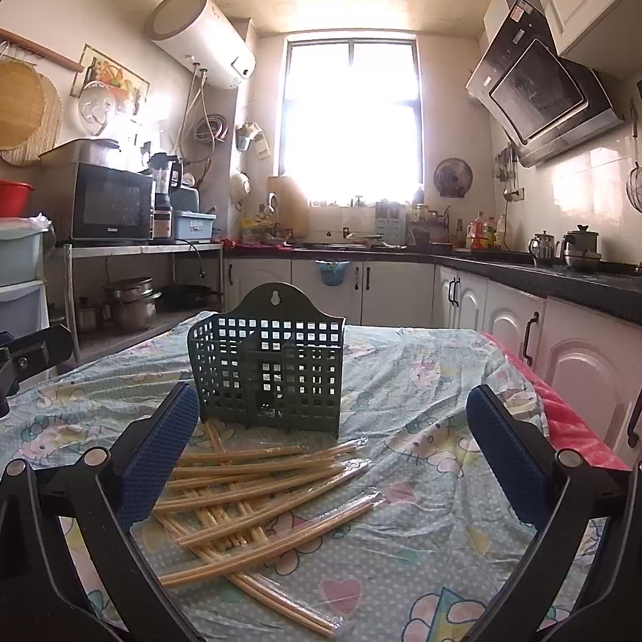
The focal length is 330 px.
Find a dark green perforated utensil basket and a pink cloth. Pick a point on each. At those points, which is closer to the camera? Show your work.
Dark green perforated utensil basket: pixel (269, 368), depth ≈ 34.7 cm
Pink cloth: pixel (578, 432), depth ≈ 29.9 cm
Compare the depths: 29.9 < 34.7
Answer: pink cloth
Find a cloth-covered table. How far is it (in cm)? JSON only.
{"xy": [417, 373], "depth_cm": 52.1}
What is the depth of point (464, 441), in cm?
32.1
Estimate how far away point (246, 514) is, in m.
0.214
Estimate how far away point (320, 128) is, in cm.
237.6
